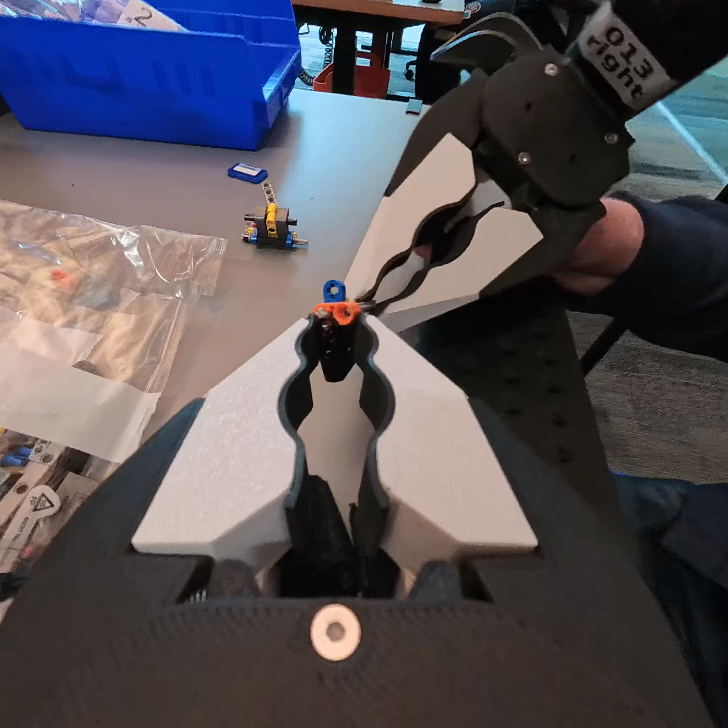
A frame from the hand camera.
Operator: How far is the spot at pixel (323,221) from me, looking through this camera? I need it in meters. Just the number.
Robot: 0.352
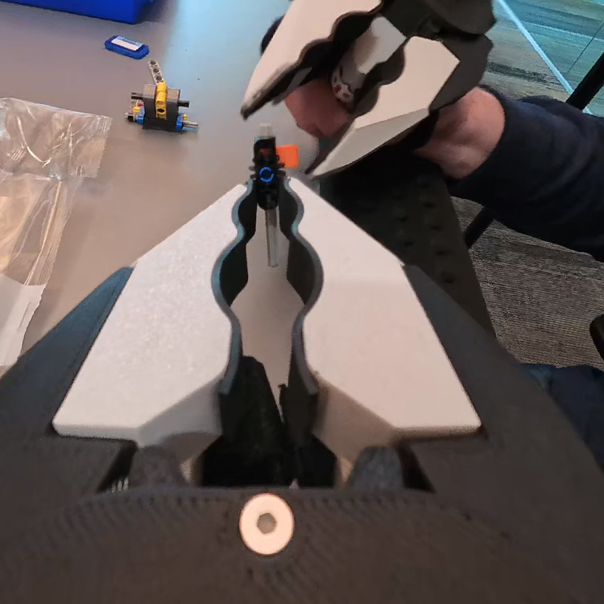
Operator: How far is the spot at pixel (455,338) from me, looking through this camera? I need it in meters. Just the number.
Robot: 0.082
